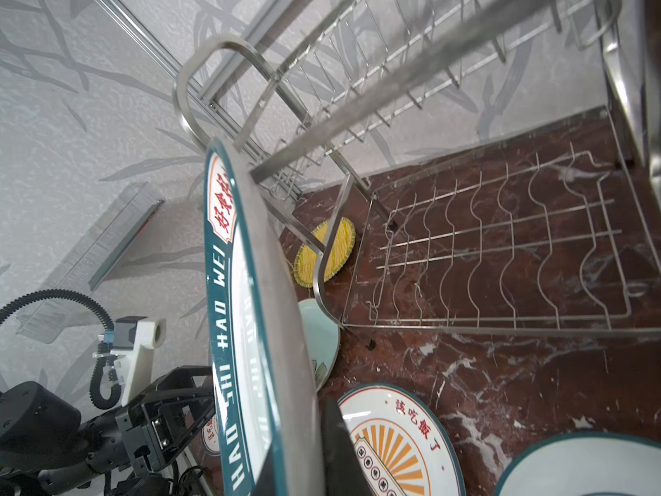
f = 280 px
<question>Work out how far the spot at pixel [39, 234] is from the camera's viewpoint. Report lengths in metres. A rough figure will do. Leave out the unit.</question>
<answer>0.55</answer>
<question>What distance separates the spot at pixel [603, 327] from the camera? Report lengths in metres. A rough figure will do. Leave out the unit.</question>
<answer>0.30</answer>
<question>closer to camera: the spot at pixel [367, 196] or the spot at pixel [417, 433]?</question>
<answer>spot at pixel [417, 433]</answer>
<question>what's the real distance the spot at pixel [367, 196] to the spot at pixel [417, 433]
Report lengths in metres. A rough figure will do. Leave out the unit.</question>
<answer>0.35</answer>
<question>Is the spot at pixel [108, 232] at less than 1 m from the camera? Return a boolean.</question>
<answer>true</answer>
